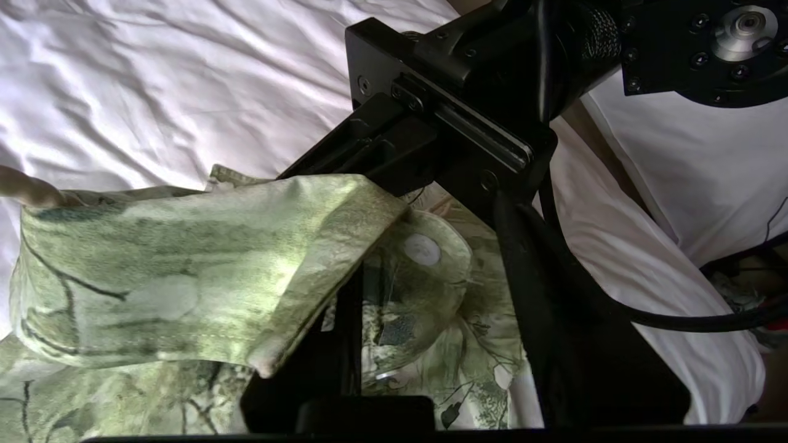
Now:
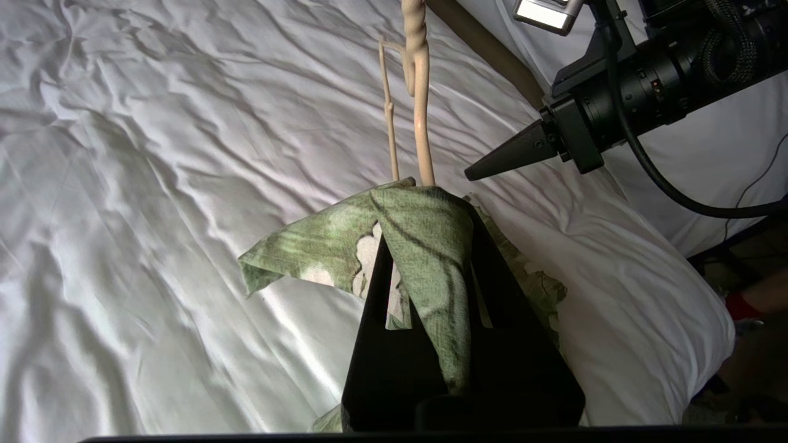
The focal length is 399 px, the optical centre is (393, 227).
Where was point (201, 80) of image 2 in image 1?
[76, 46]
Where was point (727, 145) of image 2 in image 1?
[777, 128]
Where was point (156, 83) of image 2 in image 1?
[13, 50]
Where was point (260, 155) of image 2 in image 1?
[141, 144]
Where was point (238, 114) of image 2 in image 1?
[119, 91]
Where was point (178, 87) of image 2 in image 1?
[43, 55]
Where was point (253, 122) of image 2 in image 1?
[139, 102]
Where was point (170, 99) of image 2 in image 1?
[30, 71]
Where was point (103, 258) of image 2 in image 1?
out of view
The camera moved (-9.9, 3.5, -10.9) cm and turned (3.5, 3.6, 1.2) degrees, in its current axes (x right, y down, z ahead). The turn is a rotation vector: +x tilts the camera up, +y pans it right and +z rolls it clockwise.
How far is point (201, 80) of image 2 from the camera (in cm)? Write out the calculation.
Same point in image 1: (76, 46)
Lens distortion: small
With the camera's turn undone = (76, 46) rotated by (-3.5, -3.6, -1.2) degrees = (38, 73)
Shift in x = 38 - 201 = -163 px
Pixels from centre = 38 - 393 = -355 px
Depth = (focal length · move right - pixels from centre · move ahead) / shift = (399 · (-9.9) - (-355) · (-10.9)) / (-163) = (-3950.1 - 3869.5) / (-163) = -7819.6 / (-163) = 48.0 cm
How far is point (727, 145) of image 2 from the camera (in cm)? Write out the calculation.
Same point in image 1: (777, 128)
Lens distortion: small
With the camera's turn undone = (777, 128) rotated by (-3.5, -3.6, -1.2) degrees = (725, 151)
Shift in y = 151 - 145 = 6 px, too small to triangulate
Depth ≈ 88.0 cm
